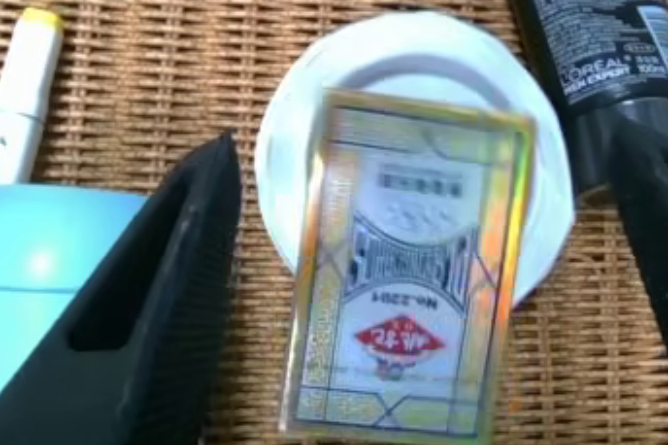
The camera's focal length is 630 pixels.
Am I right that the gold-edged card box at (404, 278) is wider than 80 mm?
no

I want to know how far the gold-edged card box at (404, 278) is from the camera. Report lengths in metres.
0.18 m

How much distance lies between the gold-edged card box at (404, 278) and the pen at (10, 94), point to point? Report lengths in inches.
5 in

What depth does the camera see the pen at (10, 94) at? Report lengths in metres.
0.20 m

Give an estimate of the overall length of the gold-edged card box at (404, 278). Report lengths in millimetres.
95 mm

